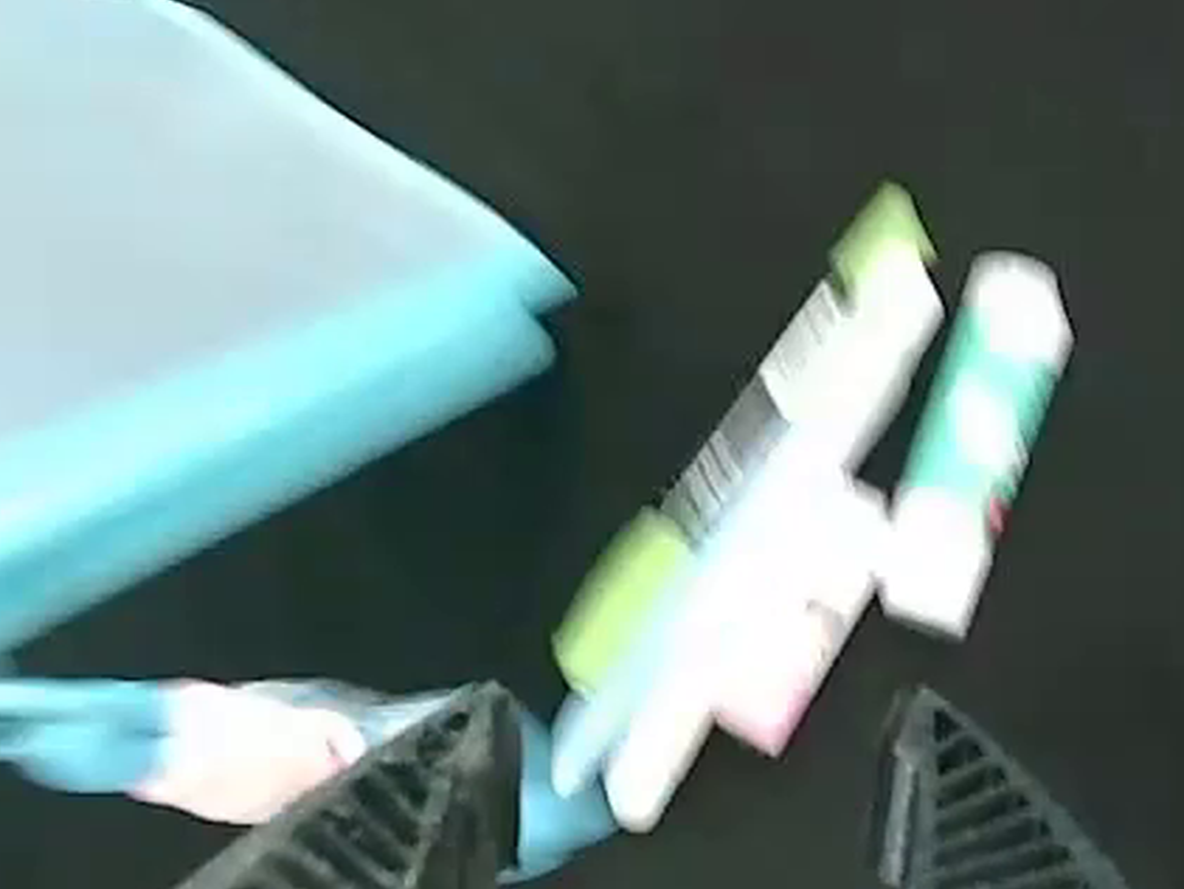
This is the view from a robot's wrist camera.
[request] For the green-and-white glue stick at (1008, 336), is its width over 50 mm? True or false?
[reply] false
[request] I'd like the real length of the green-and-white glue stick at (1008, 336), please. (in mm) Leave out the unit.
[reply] 93
